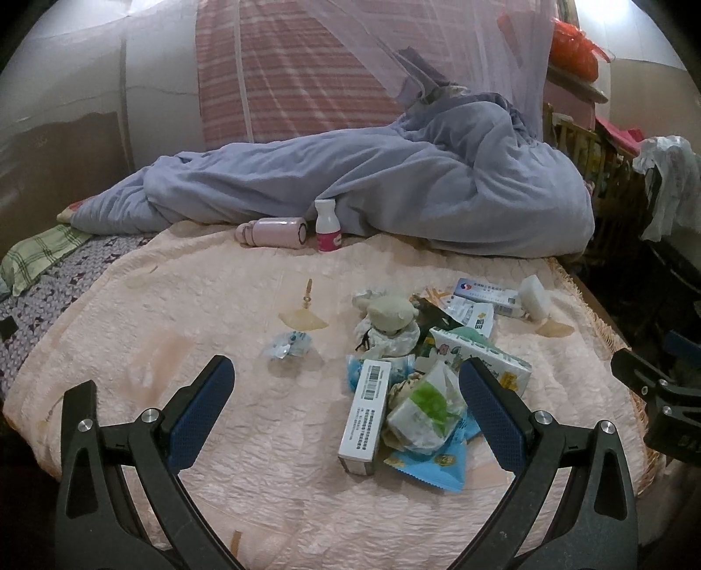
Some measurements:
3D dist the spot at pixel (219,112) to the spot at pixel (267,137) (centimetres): 36.3
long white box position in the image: (366,416)
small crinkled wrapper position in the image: (287,344)
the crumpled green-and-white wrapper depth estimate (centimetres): 21.3
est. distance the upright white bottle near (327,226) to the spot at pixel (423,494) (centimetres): 46.5
